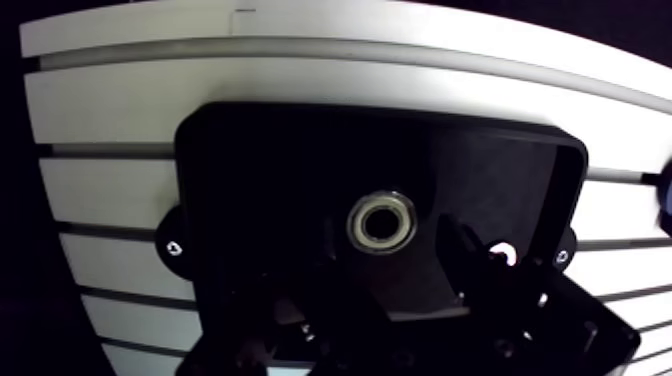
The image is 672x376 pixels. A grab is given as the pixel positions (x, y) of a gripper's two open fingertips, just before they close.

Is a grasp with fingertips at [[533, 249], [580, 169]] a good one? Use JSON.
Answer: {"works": false, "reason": "finger_hits_object"}

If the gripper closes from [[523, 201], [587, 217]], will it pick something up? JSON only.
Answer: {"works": true}

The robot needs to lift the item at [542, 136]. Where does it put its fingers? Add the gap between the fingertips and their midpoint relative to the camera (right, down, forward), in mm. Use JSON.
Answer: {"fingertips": [[506, 156], [509, 100]], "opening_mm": 28, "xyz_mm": [89, -30, 166]}

